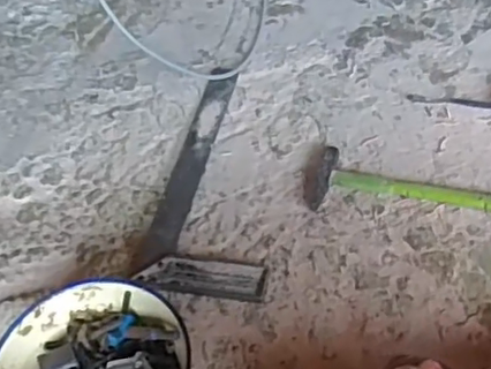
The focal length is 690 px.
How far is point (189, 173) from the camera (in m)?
0.87
